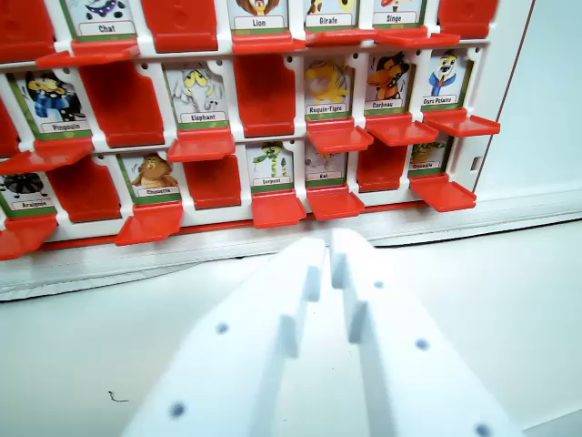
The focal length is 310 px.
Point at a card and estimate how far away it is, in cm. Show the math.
Pixel: (49, 104)
Edge pixels: (25, 115), (75, 92)
Size in the image = sqrt((75 - 25)**2 + (115 - 92)**2) = 55 px
True size ~ 2.6 cm
Depth = focal length * true size / size in the image = 310 * 2.6 / 55 = 14.7 cm
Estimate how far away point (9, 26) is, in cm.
11.9
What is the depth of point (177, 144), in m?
0.14
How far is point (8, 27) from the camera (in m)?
0.12
